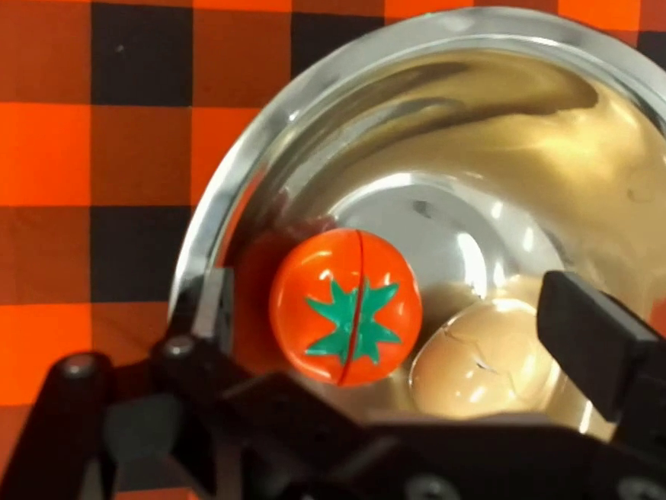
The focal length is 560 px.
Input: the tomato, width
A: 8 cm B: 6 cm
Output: B
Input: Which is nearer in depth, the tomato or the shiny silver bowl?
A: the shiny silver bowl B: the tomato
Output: A
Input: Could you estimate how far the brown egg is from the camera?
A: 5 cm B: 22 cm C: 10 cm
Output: B
